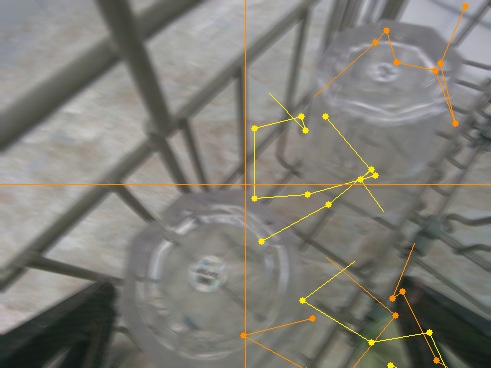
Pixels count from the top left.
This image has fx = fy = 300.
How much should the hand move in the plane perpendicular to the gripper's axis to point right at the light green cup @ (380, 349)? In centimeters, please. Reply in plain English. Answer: To aim the arm at the light green cup @ (380, 349), jog it 7.4 centimetres to the right and 9.0 centimetres down.
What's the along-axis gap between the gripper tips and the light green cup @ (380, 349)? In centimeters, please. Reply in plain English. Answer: Along the tool axis, the light green cup @ (380, 349) sits beyond the tool tip by 4.5 centimetres.
